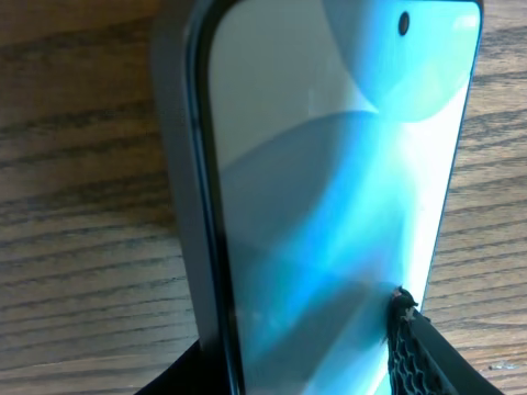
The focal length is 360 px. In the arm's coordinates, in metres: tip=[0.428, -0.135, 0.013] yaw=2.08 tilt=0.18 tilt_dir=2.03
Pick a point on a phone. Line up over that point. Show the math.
Phone: at (348, 151)
Where the gripper would land: (295, 278)
Offset right in the image ≈ 0.008 m
Offset up in the image ≈ 0.049 m
Image right, in the arm's axes = (cos(yaw), sin(yaw)) = (cos(2.08), sin(2.08)) = (-0.487, 0.873)
Image up, in the arm's axes = (-sin(yaw), cos(yaw)) = (-0.873, -0.487)
Move = offset right * image right + offset up * image up = 0.008 * (-0.487, 0.873) + 0.049 * (-0.873, -0.487) = (-0.047, -0.017) m
New position = tip + move = (0.428, -0.135) + (-0.047, -0.017) = (0.381, -0.152) m
Distance to move = sqrt((-0.047)^2 + (-0.017)^2) = 0.050 m
Already lined up (within 0.02 m)? 0.050 >= 0.02, so no
